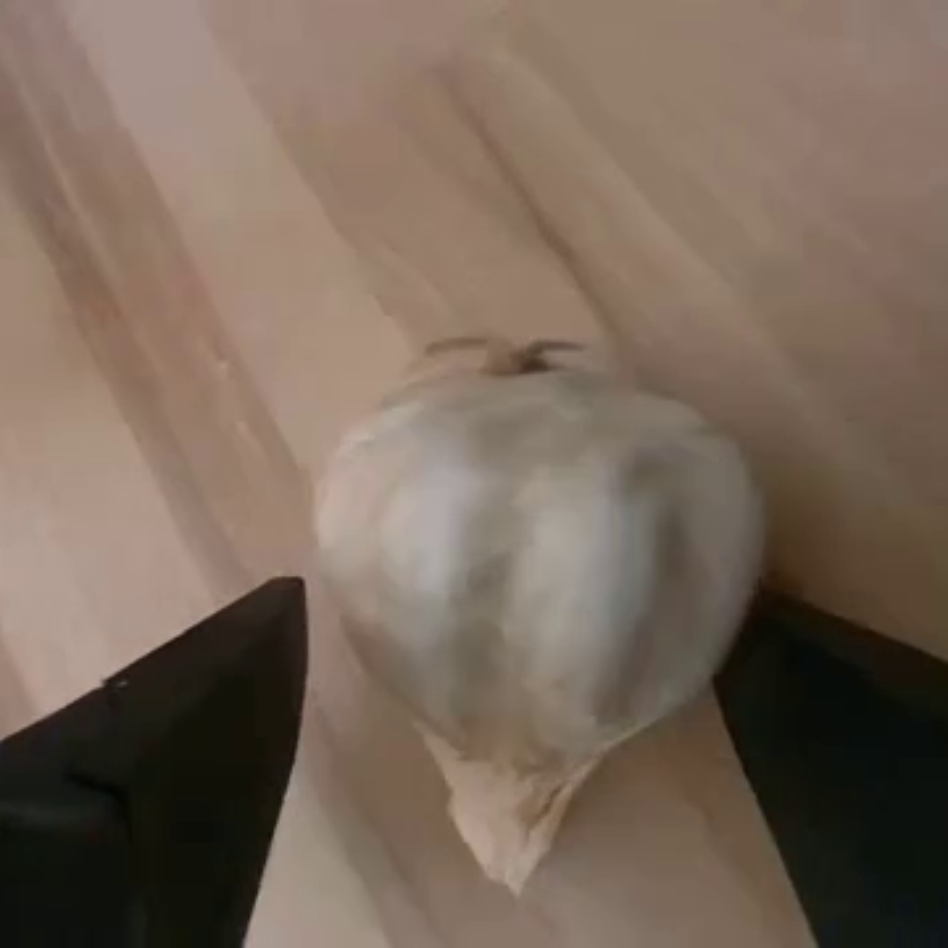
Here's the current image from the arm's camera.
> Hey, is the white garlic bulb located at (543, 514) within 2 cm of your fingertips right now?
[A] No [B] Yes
A
